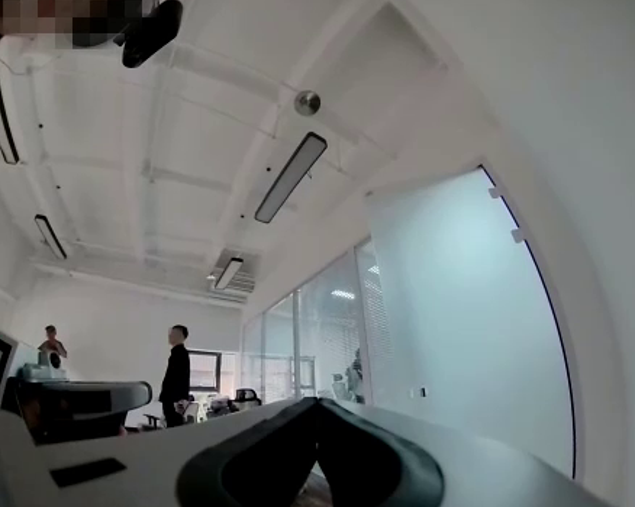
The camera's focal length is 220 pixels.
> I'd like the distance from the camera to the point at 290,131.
roughly 2530 mm
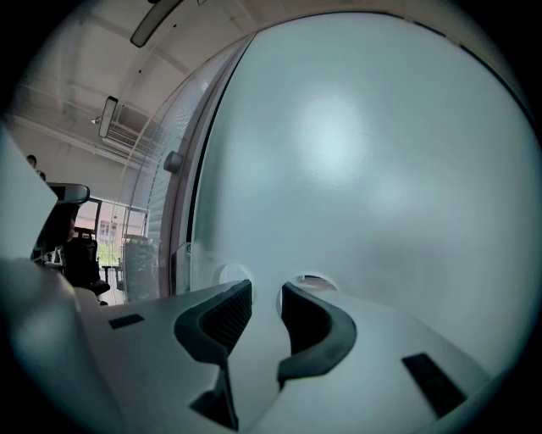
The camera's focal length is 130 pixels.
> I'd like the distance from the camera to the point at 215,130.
roughly 178 mm
